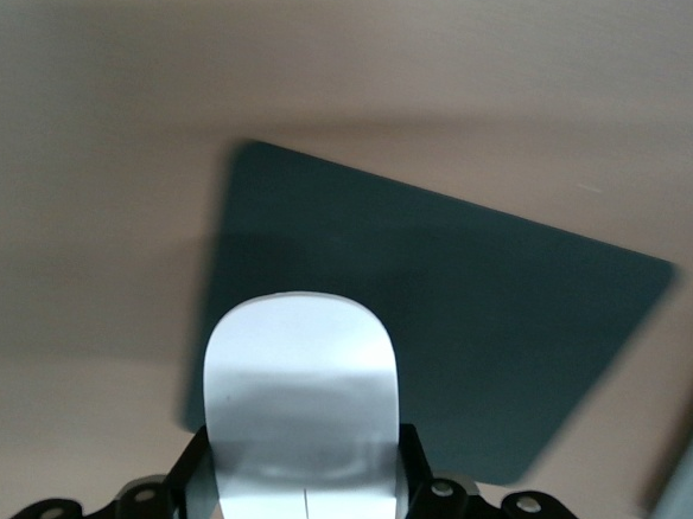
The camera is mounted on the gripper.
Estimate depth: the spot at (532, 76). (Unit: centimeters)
roughly 17.1 cm
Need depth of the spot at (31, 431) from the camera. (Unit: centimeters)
roughly 23.9 cm
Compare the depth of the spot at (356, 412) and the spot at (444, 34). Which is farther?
the spot at (444, 34)
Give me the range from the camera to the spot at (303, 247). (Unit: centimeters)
roughly 19.7 cm
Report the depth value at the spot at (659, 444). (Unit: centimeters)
roughly 27.0 cm
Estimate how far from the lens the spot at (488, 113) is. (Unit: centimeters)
roughly 17.6 cm
